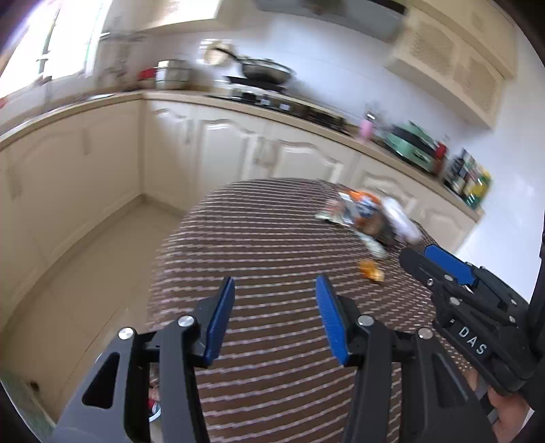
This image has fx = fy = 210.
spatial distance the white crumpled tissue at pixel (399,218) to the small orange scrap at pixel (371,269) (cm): 16
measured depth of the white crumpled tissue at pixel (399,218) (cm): 35
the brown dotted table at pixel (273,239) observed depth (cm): 28
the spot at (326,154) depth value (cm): 84
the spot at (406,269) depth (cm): 14
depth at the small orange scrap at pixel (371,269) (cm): 26
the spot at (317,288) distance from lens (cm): 12
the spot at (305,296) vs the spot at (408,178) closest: spot at (305,296)
